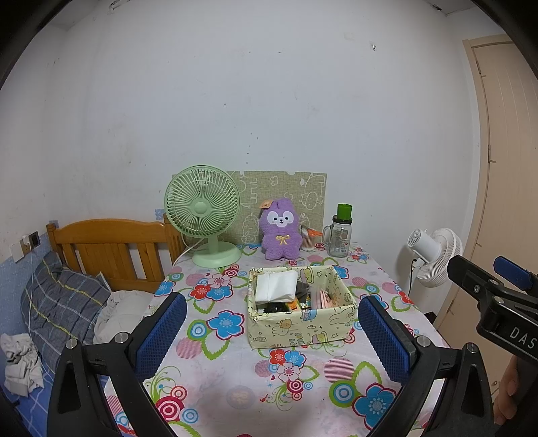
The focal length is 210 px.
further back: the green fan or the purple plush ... the purple plush
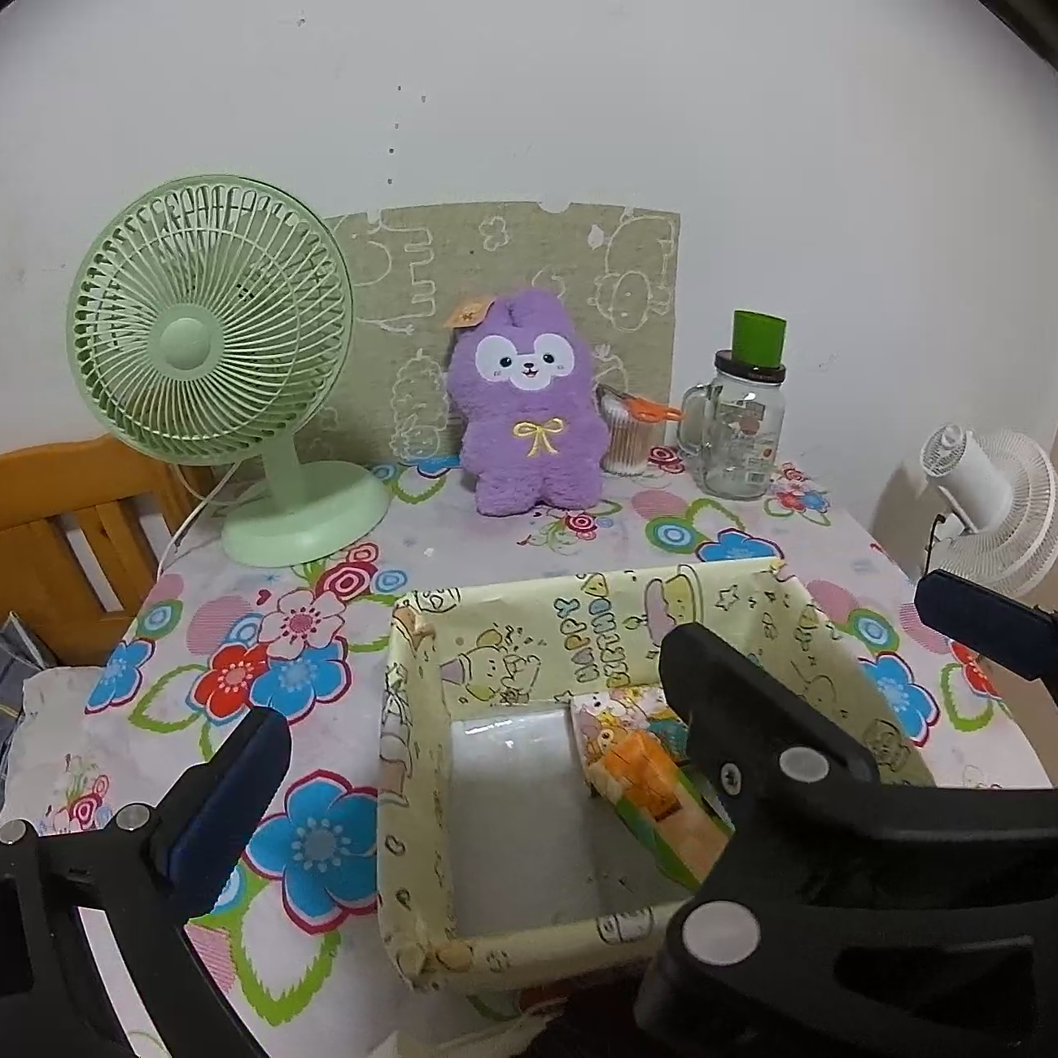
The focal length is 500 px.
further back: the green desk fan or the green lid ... the green lid
